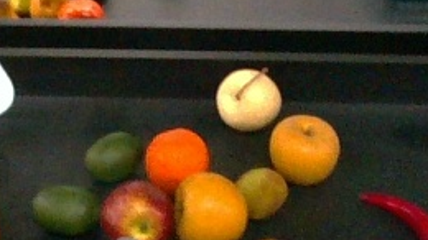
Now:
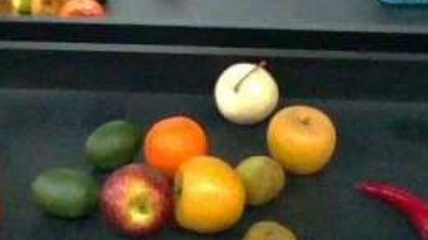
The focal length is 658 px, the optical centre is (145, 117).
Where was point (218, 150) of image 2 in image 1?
[219, 161]
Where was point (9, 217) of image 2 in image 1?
[9, 236]
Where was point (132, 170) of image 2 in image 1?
[133, 188]
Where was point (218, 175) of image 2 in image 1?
[219, 191]
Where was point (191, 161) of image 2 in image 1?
[193, 178]
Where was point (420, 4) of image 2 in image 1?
out of view
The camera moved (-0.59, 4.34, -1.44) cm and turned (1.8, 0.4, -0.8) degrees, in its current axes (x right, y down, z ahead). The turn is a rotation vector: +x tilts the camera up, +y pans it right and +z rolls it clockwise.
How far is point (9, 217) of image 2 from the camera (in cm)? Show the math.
Same point in image 1: (9, 236)
Lens distortion: small
Corrected for the turn = (9, 236) rotated by (-1.8, -0.4, 0.8) degrees = (2, 256)
Parallax in y = 256 − 217 = 39 px
Pixels from centre = 256 − 117 = 139 px
Depth = (focal length × move down − pixels from centre × move ahead) ÷ parallax = (658 × 4.34 − 139 × (-1.44)) ÷ 39 = (2855.72 − (-200.16)) ÷ 39 = 3055.88 ÷ 39 = 78.4 cm
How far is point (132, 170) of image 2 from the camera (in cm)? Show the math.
Same point in image 1: (133, 188)
Lens distortion: small
Corrected for the turn = (133, 188) rotated by (-1.8, -0.4, 0.8) degrees = (127, 209)
Parallax in y = 209 − 170 = 39 px
Pixels from centre = 209 − 117 = 92 px
Depth = (focal length × move down − pixels from centre × move ahead) ÷ parallax = (658 × 4.34 − 92 × (-1.44)) ÷ 39 = (2855.72 − (-132.48)) ÷ 39 = 2988.2 ÷ 39 = 76.6 cm
